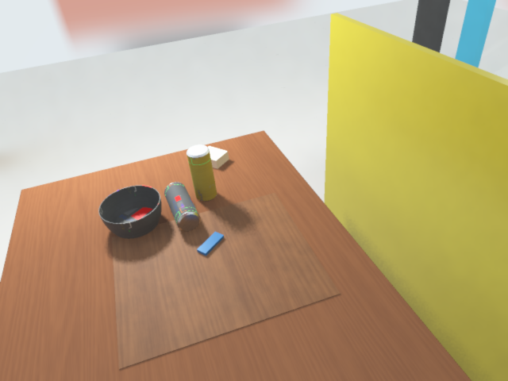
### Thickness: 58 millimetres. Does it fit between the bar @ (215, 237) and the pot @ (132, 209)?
yes

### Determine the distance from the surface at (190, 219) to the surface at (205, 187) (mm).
around 106 millimetres

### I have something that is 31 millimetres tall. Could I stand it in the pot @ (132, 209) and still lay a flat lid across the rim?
yes

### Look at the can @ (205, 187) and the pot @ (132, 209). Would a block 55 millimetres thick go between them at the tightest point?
yes

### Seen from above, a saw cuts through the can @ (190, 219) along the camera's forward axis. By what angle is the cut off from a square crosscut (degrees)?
around 67°

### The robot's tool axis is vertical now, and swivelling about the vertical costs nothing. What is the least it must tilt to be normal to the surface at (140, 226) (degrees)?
around 79°

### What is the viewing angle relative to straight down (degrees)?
around 53°

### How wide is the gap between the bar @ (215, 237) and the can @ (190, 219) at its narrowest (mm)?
around 43 millimetres

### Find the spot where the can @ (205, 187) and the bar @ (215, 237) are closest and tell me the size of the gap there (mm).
around 120 millimetres

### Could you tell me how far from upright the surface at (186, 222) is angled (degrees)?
around 0°

